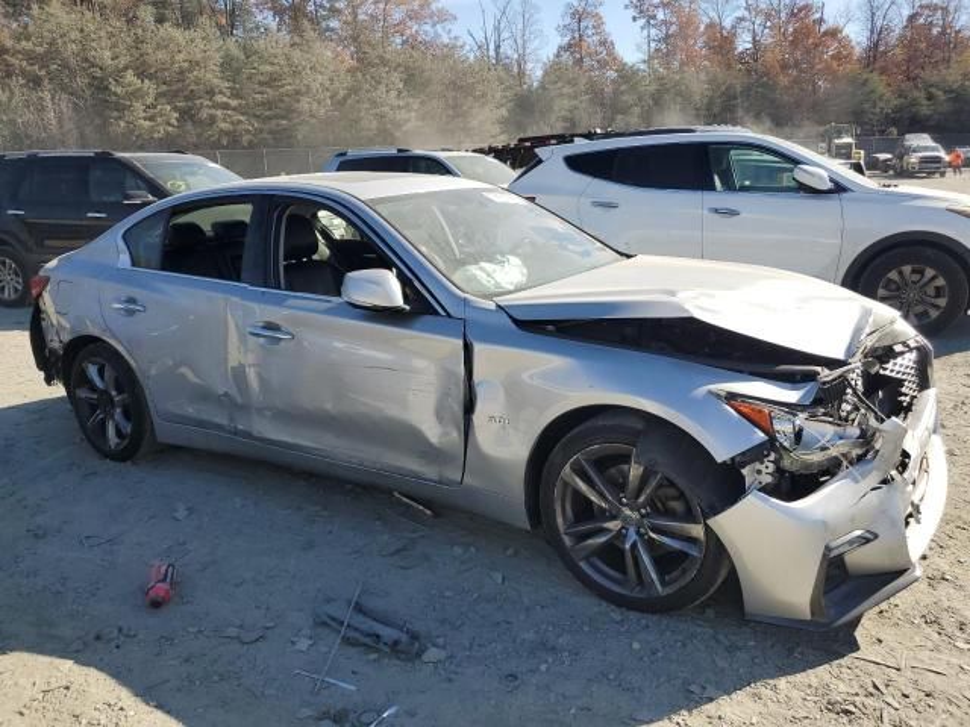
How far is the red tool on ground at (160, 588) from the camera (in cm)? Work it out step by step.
Edge pixels: (167, 562), (154, 608)
Physical size ≈ 20.0 cm
Apparent size = √((167 − 154)² + (608 − 562)²) = 48 px
Focal length ≈ 820 px
Depth = focal length × physical size / apparent size = 820 × 20.0 / 48 = 341.7 cm
